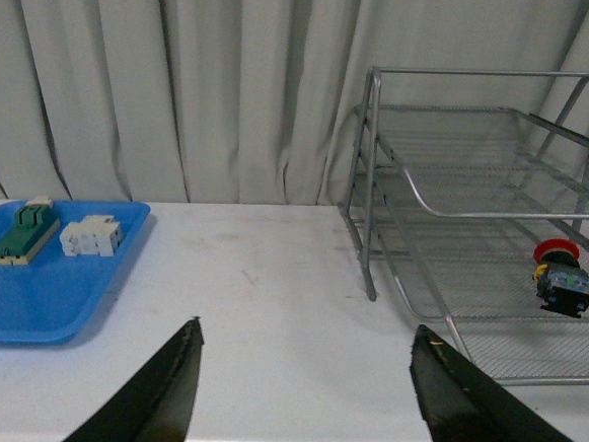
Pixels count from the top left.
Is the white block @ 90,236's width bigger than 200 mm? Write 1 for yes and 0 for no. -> 0
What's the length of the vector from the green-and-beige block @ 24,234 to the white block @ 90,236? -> The distance from the green-and-beige block @ 24,234 to the white block @ 90,236 is 107 mm.
